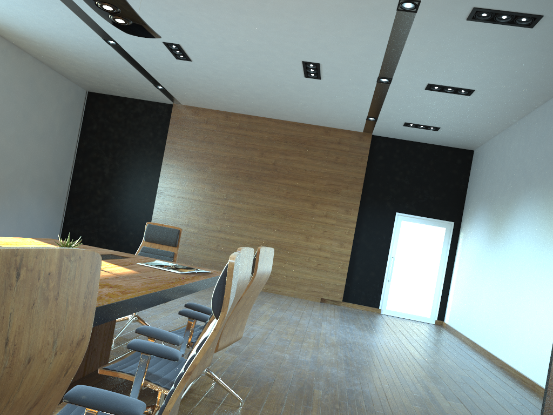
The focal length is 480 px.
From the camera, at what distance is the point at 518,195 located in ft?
23.1

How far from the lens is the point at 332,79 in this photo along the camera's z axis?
23.9 ft

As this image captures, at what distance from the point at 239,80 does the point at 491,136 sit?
15.4ft

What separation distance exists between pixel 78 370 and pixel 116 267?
29.0 inches

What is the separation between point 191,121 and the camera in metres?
10.6

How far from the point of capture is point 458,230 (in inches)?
392

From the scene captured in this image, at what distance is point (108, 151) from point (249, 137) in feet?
10.8

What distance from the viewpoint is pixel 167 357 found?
1925 mm

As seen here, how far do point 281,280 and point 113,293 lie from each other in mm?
8023

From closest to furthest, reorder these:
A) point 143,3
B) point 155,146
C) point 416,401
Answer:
1. point 416,401
2. point 143,3
3. point 155,146

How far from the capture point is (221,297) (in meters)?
1.50

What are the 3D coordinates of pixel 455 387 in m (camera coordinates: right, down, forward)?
(1.85, 1.64, 4.96)

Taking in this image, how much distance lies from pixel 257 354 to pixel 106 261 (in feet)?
6.43

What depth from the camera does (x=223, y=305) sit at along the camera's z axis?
4.85 feet

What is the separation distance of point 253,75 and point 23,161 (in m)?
4.91

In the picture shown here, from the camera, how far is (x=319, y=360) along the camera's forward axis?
505 cm

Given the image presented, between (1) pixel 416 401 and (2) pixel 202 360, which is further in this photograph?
(1) pixel 416 401

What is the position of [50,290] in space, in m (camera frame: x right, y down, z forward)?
(-0.36, 0.10, 0.77)

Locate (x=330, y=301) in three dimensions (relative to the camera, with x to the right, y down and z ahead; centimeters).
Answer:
(115, 153, 1017)

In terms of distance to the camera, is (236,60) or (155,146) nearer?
(236,60)

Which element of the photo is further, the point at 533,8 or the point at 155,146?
the point at 155,146

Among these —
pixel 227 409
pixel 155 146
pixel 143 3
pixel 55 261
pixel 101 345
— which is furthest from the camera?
pixel 155 146

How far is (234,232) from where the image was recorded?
10.4 meters
